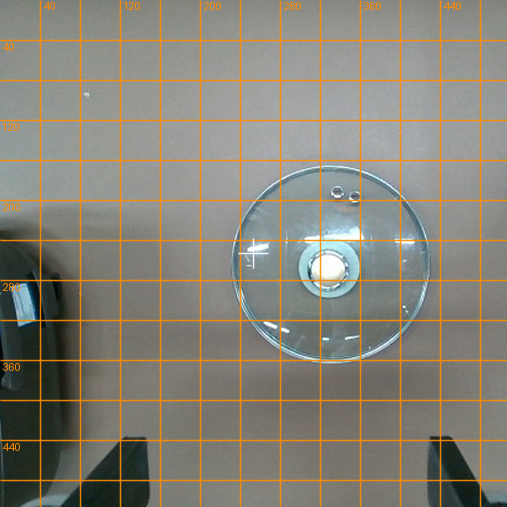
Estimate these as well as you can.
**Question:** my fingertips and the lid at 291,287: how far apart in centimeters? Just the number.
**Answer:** 41.8

